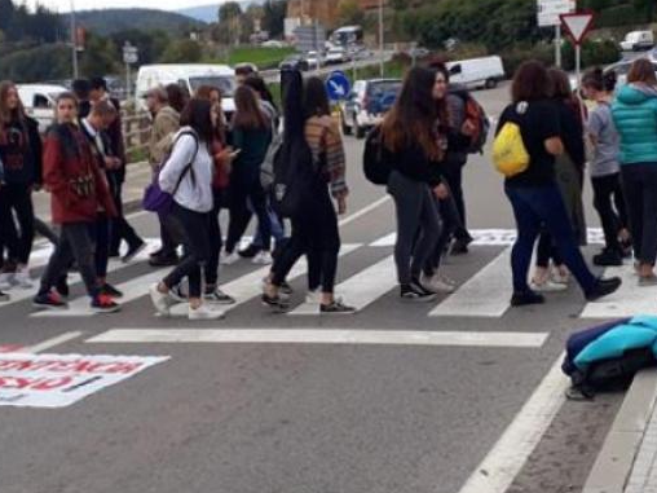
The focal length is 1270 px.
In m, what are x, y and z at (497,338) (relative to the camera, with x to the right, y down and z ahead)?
(1.17, 0.64, 8.91)

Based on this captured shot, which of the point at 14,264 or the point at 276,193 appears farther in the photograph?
the point at 14,264

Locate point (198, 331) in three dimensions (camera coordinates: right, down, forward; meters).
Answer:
(-0.98, 0.64, 9.62)

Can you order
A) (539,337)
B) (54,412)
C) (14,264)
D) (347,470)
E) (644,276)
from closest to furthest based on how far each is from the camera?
(347,470) → (54,412) → (539,337) → (644,276) → (14,264)

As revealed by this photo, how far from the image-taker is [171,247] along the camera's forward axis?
13416mm

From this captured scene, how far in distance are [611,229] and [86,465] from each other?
6.58 metres

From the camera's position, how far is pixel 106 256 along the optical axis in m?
12.0

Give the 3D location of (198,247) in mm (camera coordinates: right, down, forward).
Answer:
(-1029, 9, 10018)

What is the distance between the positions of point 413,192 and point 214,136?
1702 millimetres

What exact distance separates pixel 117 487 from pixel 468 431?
1.88m

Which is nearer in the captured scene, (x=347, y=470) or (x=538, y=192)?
(x=347, y=470)

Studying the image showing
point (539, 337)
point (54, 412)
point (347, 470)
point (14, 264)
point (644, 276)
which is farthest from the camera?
point (14, 264)

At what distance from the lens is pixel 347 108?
41.6m

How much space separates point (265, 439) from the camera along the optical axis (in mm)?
6657

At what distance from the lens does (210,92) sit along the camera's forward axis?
10.6 meters

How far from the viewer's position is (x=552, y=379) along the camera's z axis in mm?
7717

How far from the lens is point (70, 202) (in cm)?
1065

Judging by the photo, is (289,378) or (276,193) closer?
(289,378)

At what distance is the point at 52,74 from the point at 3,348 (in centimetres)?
6652

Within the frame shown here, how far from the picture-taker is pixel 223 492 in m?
5.83

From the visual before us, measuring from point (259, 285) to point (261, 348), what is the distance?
9.72ft

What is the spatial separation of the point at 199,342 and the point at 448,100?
12.3 ft

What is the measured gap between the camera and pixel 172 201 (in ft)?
34.0
